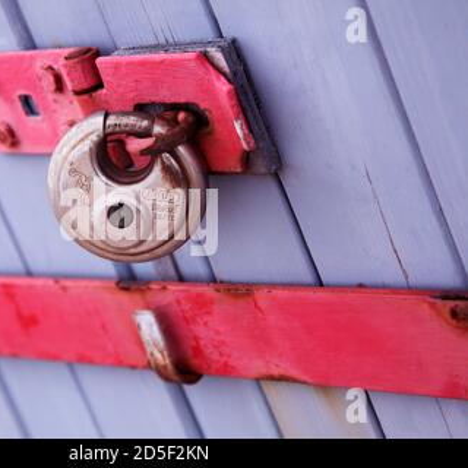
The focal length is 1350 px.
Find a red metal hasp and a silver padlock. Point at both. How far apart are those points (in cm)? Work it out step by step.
Red metal hasp: at (116, 84), depth: about 62.4 cm
Silver padlock: at (127, 192), depth: about 60.3 cm
Gap in the image plane: about 5.1 cm
Depth gap = 62.4 - 60.3 = 2.1 cm
Straight-line distance = sqrt(gap in the image plane^2 + depth gap^2) = sqrt(5.1^2 + 2.1^2) = 5.5 cm
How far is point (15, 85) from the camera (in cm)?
67.1
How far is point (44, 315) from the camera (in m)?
0.717
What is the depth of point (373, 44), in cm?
58.4
